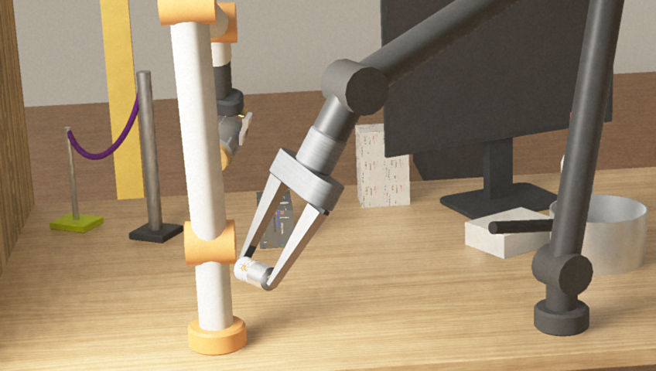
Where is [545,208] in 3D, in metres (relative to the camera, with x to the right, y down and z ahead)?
(0.433, 0.045, 2.647)

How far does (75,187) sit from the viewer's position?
2.65m

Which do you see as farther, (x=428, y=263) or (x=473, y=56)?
(x=473, y=56)

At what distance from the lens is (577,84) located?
1988mm

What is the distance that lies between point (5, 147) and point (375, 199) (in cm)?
74.0

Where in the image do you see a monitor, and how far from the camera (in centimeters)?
[488, 93], 262.1 centimeters

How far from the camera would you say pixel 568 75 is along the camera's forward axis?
8.830 ft

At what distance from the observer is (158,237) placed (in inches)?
100.22

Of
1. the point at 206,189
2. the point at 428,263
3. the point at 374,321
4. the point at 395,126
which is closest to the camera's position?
the point at 206,189

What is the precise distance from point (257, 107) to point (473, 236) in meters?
4.21

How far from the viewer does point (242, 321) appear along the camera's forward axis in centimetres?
205.5

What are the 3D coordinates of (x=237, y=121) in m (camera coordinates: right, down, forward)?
(-0.163, -0.115, 2.404)

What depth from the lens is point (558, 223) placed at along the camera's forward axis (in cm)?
201.9

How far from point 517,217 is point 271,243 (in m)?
0.46

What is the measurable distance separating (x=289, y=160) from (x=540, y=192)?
3.526 feet

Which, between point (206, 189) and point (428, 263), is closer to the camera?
point (206, 189)

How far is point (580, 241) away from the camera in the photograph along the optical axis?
2022 mm

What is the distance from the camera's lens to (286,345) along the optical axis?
204.7cm

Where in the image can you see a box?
(380, 170)
